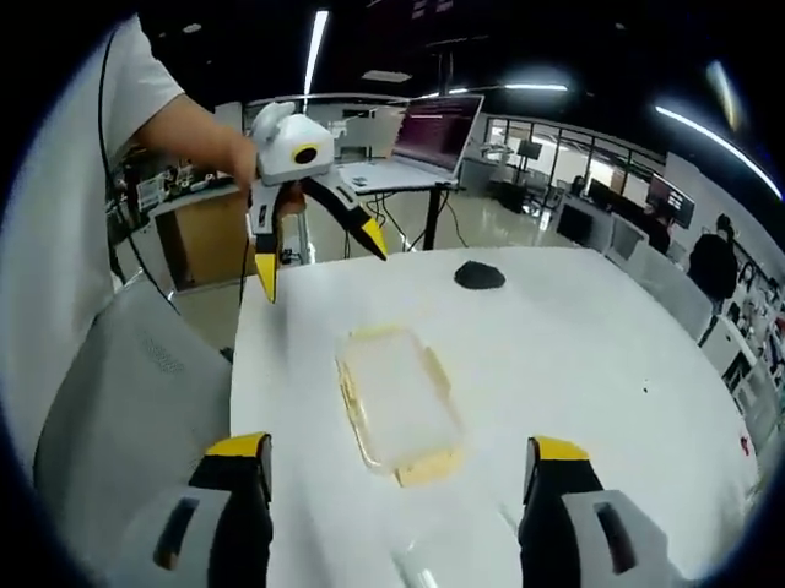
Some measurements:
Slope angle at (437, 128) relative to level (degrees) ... 75
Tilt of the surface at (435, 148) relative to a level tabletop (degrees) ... 75
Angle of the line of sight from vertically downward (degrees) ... 55
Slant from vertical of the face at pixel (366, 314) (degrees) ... 90
